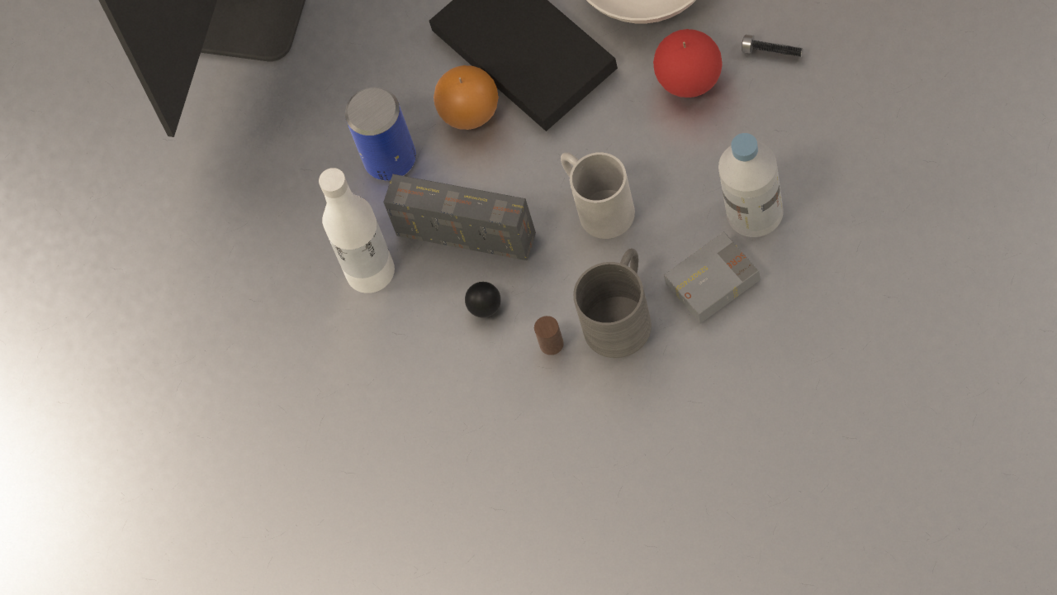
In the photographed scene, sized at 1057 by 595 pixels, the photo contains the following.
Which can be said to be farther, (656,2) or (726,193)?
(656,2)

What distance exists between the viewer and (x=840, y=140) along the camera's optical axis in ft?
11.790

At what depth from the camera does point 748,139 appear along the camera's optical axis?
3422 mm

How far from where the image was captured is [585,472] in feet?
11.318

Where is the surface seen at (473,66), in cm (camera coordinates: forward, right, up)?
(364.6, -6.7, 28.1)

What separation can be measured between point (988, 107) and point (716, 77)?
32.6cm

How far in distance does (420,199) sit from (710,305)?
1.194ft

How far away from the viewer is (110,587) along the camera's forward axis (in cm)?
347.0

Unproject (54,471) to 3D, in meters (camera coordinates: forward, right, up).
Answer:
(3.547, -0.560, -0.206)

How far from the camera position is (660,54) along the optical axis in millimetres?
3605

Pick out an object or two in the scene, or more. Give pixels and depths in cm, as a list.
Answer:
- mug (613, 307): 353.3 cm
- bottle (751, 187): 344.7 cm

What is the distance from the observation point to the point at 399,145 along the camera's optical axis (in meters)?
3.595

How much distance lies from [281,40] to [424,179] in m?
0.333

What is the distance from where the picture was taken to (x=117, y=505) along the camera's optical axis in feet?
11.534

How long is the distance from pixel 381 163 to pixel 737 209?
440 mm

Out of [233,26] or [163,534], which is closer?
[163,534]

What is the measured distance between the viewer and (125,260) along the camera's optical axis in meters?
3.660
